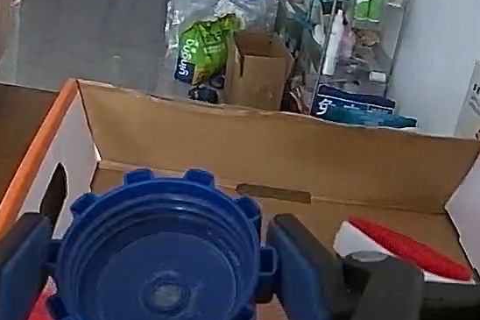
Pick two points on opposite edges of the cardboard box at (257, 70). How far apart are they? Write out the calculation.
True size ~ 22.0 cm
Endpoints: (228, 66), (289, 75)
Size in the image = sqrt((289 - 228)**2 + (75 - 66)**2) = 62 px
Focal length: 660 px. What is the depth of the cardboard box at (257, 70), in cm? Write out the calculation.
Distance = focal length * true size / size in the image = 660 * 22.0 / 62 = 234.2 cm
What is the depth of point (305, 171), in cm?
48.5
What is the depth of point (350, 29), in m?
1.998
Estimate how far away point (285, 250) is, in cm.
12.5
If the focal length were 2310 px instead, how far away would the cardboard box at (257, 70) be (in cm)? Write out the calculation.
Distance = focal length * true size / size in the image = 2310 * 22.0 / 62 = 819.7 cm
